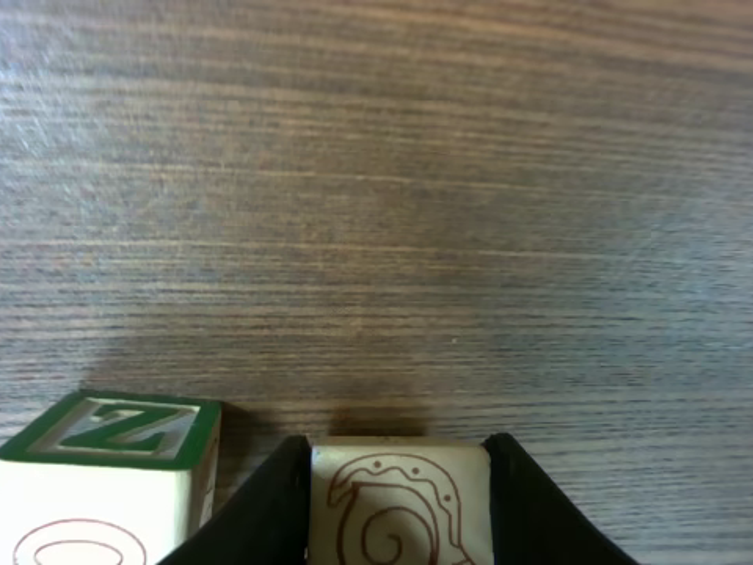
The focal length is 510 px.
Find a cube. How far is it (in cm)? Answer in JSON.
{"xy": [402, 487], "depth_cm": 8.7}
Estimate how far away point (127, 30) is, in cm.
9.7
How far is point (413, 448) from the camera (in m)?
0.089
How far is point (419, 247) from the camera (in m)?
0.113
